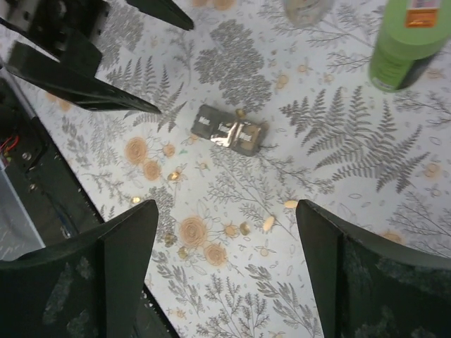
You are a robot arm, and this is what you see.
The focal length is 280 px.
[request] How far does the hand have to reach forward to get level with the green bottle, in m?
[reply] 0.115m
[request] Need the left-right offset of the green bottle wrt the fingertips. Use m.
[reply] Right by 0.132m
